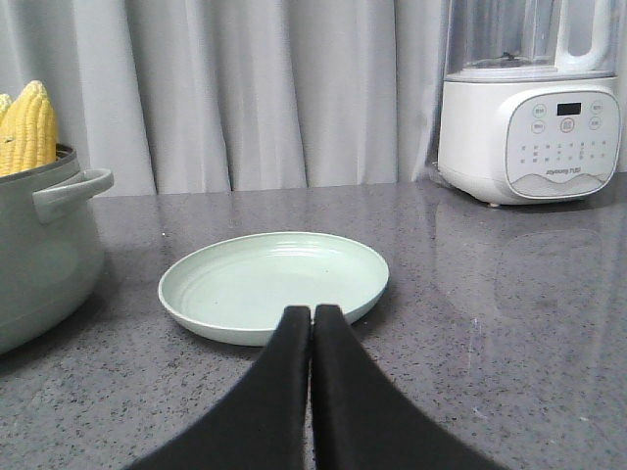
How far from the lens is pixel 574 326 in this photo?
375 millimetres

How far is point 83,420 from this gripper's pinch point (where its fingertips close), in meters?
0.24

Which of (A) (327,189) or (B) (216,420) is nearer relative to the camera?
(B) (216,420)

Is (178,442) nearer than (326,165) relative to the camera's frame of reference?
Yes

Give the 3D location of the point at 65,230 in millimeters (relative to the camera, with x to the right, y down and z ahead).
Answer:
(-191, 9, 375)

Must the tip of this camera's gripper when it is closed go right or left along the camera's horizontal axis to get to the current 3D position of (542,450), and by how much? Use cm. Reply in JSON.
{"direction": "right", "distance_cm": 12.0}

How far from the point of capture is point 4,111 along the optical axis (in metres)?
0.47

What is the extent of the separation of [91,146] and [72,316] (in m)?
0.44

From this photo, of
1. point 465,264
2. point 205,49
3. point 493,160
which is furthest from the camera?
point 205,49

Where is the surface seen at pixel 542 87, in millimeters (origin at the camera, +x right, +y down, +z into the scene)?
(270, -157, 588)

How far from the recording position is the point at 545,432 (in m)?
0.27

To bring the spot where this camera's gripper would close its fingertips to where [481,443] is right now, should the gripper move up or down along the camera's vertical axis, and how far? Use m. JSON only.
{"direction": "down", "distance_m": 0.092}

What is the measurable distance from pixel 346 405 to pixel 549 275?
0.44m

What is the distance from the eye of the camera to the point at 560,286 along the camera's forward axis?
43.9cm

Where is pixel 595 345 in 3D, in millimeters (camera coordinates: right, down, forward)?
(199, 90, 351)

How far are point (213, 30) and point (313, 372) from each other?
2.376 feet

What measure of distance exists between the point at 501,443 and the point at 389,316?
0.14 m

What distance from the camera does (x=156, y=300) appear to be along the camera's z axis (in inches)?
17.50

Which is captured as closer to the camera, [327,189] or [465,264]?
[465,264]

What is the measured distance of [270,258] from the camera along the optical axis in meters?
0.50

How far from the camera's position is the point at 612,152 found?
2.024ft

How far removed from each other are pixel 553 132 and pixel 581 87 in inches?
2.39

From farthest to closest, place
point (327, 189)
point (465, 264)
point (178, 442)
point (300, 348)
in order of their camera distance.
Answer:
point (327, 189), point (465, 264), point (300, 348), point (178, 442)

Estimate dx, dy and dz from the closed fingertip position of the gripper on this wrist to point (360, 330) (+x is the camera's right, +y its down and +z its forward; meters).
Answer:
(0.035, 0.057, 0.260)

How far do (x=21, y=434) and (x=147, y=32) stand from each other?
0.61 m

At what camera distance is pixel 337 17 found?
750 mm

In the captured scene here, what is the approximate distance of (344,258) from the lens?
1.558 feet
